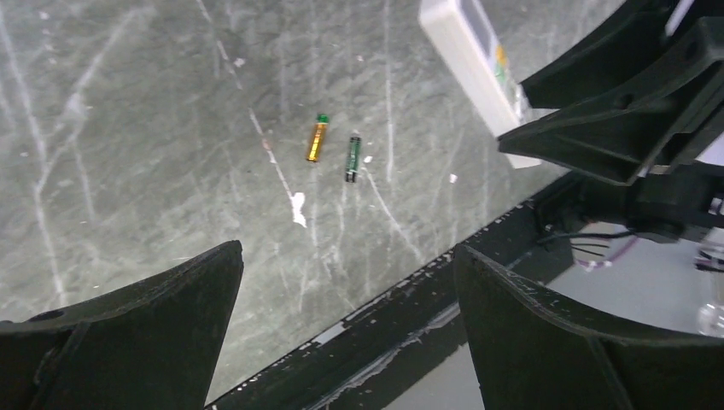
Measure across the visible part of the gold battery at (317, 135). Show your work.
Actual size ≈ 4.4 cm
Opposite edges: (310, 161), (324, 115)
Apparent size = √((324 − 310)² + (161 − 115)²) = 48 px
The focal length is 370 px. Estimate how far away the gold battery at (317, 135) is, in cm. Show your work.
Distance from the camera = focal length × actual size ÷ apparent size = 370 × 4.4 ÷ 48 = 33.9 cm
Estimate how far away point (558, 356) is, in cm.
6.9
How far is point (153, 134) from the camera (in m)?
0.28
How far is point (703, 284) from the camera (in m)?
0.68
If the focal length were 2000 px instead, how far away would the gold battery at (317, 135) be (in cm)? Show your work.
Distance from the camera = focal length × actual size ÷ apparent size = 2000 × 4.4 ÷ 48 = 183.3 cm
